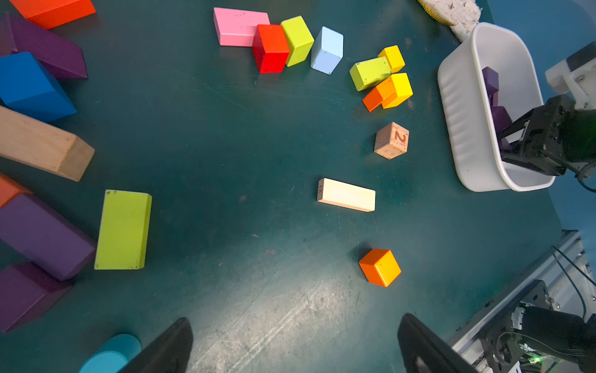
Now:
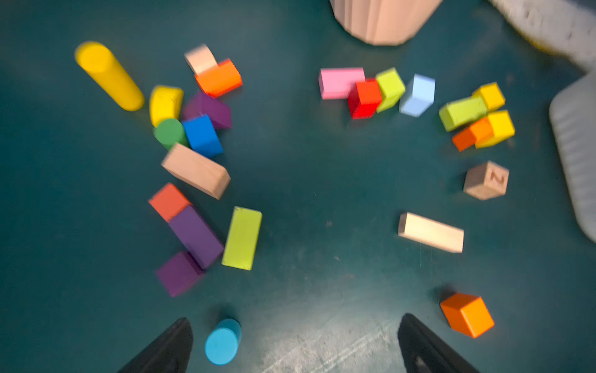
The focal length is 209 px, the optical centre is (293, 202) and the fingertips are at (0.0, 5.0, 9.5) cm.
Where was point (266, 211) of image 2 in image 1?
[157, 192]
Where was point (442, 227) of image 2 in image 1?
[357, 189]
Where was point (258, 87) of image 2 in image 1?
[124, 21]
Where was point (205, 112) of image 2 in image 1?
[25, 49]
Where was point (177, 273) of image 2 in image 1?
[10, 298]
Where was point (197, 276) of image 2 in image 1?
[51, 294]
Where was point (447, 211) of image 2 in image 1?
[361, 173]
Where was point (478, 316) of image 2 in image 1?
[388, 267]
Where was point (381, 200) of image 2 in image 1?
[298, 166]
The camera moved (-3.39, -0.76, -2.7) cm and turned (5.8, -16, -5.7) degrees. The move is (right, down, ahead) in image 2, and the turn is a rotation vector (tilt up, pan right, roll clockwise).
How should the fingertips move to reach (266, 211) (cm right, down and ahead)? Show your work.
Same point in image 1: (157, 192)
Lens distortion: small
Corrected for the turn = (157, 192) rotated by (-5.8, 16, 5.7) degrees = (229, 204)
Shift in x = 229 − 266 = -37 px
Pixels from centre = 229 − 293 = -64 px
Depth = (focal length × move right − pixels from centre × move ahead) ÷ shift = (209 × (-3.39) − (-64) × (-2.7)) ÷ (-37) = (-708.51 − 172.8) ÷ (-37) = -881.31 ÷ (-37) = 23.8 cm
Right of the camera = (x − centre x) × depth ÷ focal length = (266 − 293) × 23.8 ÷ 209 = -3.1 cm
Down from the camera = (y − centre y) × depth ÷ focal length = (211 − 202) × 23.8 ÷ 209 = 1.0 cm
From the fingertips = (right, down, depth) − fingertips = (-3.1, 1.0, 23.8) − (0.0, 5.0, 9.5) = (-3.1, -4.0, 14.3) cm
Between the fingers? no
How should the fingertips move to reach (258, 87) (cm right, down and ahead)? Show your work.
Same point in image 1: (124, 21)
Lens distortion: small
Corrected for the turn = (124, 21) rotated by (-5.8, 16, 5.7) degrees = (225, 67)
Shift in x = 225 − 258 = -33 px
Pixels from centre = 225 − 293 = -68 px
Depth = (focal length × move right − pixels from centre × move ahead) ÷ shift = (209 × (-3.39) − (-68) × (-2.7)) ÷ (-33) = (-708.51 − 183.6) ÷ (-33) = -892.11 ÷ (-33) = 27.0 cm
Right of the camera ≈ -4.6 cm
Down from the camera ≈ -13.9 cm
From the fingertips = (right, down, depth) − fingertips = (-4.6, -13.9, 27.0) − (0.0, 5.0, 9.5) = (-4.6, -18.9, 17.5) cm
Between the fingers? no
